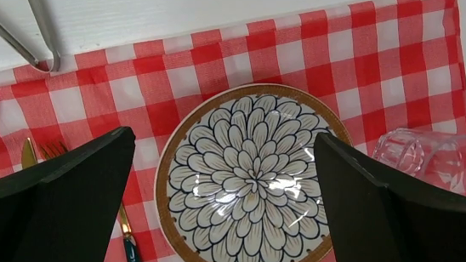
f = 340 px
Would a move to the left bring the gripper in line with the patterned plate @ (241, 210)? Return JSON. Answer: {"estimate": false}
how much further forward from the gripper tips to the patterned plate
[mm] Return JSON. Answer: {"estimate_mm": 51}
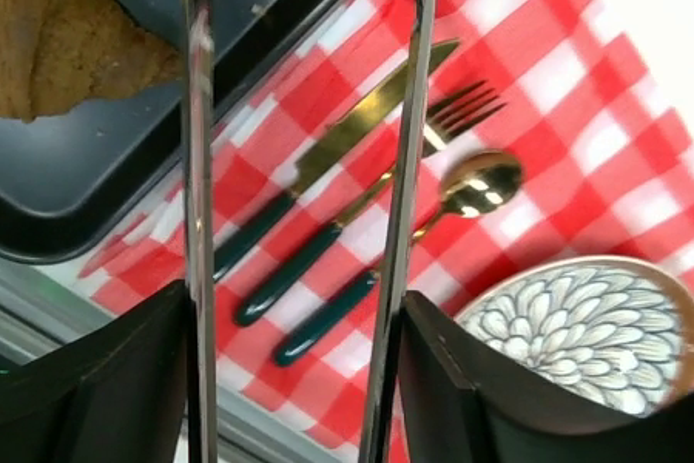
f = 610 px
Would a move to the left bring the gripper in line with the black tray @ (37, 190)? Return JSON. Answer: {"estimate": true}
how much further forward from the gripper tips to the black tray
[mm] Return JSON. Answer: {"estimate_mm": 124}
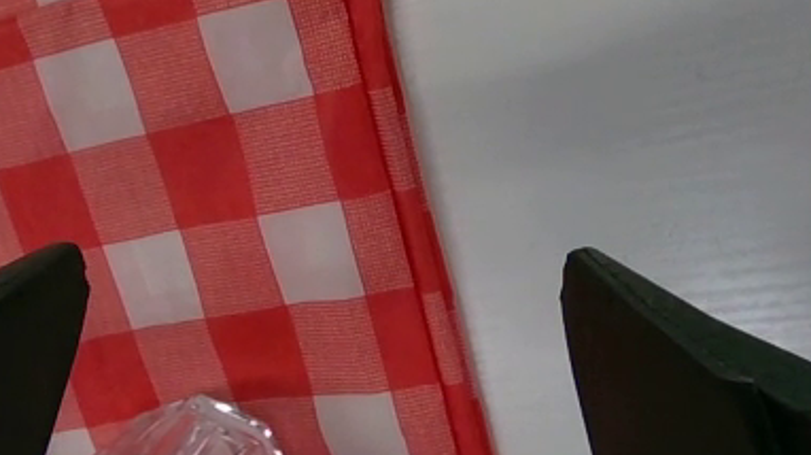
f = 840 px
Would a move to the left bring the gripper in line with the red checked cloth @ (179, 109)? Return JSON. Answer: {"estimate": true}
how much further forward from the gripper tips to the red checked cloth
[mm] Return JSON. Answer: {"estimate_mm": 96}
